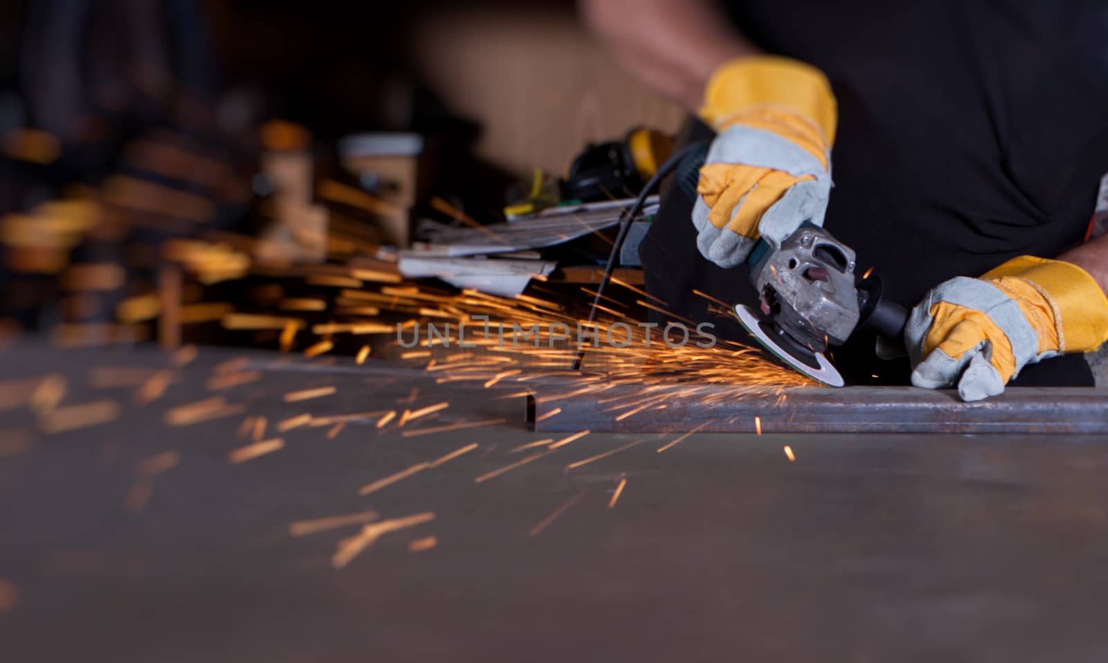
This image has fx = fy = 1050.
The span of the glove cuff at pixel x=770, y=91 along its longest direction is 12.4 cm.
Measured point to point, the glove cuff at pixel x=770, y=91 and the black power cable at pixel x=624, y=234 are 26.2 cm apart.
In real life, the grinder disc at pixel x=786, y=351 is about 13.2 cm long.
